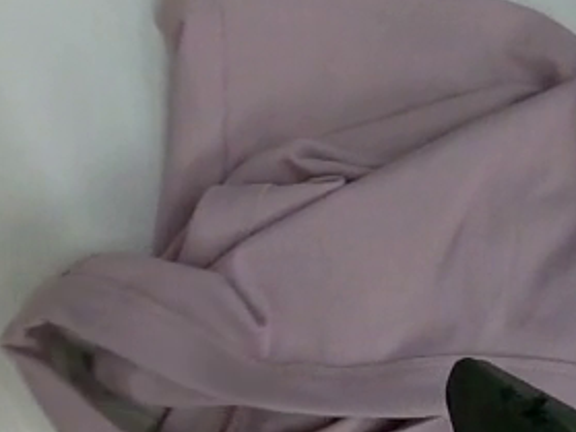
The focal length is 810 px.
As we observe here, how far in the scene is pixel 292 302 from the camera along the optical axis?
311mm

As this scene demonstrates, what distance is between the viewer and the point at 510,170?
336 mm

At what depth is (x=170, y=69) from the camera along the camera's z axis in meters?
0.356

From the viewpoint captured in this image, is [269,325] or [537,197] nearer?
[269,325]

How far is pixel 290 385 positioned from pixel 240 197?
0.247 ft

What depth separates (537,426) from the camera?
11.4 centimetres

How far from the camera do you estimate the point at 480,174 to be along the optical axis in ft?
1.091

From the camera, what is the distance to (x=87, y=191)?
34.4 centimetres

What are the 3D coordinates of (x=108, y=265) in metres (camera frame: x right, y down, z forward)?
(-0.069, 0.019, 0.307)

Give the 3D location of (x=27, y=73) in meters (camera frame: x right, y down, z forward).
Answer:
(-0.113, -0.062, 0.348)

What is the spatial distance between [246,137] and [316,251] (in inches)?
2.42

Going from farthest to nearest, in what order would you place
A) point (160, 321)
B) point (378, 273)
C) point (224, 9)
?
point (224, 9) → point (378, 273) → point (160, 321)

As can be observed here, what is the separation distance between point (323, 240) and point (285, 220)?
0.054ft

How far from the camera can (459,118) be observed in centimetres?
35.4

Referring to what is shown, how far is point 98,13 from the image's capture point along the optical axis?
355mm

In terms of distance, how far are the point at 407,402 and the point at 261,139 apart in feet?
0.402

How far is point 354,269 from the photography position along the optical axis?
316 millimetres

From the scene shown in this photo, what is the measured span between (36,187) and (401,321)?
164 mm

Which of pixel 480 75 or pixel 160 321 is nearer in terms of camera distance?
pixel 160 321

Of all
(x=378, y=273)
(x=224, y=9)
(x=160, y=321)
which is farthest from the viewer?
(x=224, y=9)

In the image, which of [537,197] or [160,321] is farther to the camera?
[537,197]

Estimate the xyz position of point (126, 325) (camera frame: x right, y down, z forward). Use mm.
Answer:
(-60, 41, 295)

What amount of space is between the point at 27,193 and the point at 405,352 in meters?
0.172
